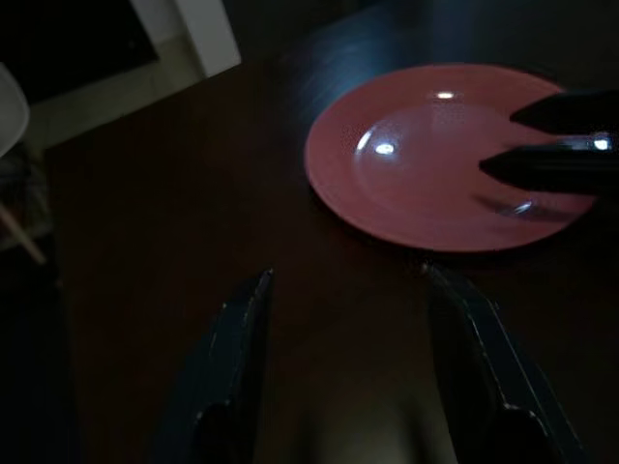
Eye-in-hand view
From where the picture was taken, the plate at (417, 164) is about 283 mm away.
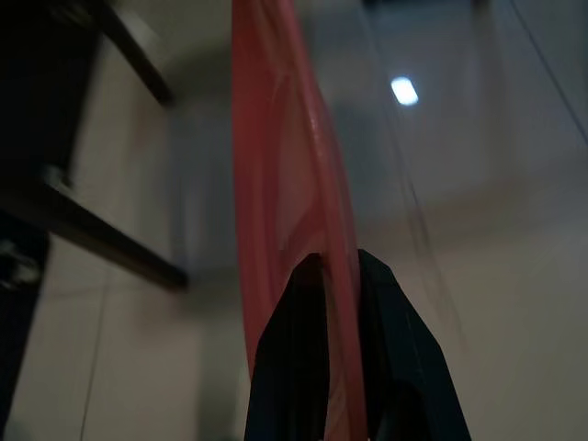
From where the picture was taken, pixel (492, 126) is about 825 mm away.
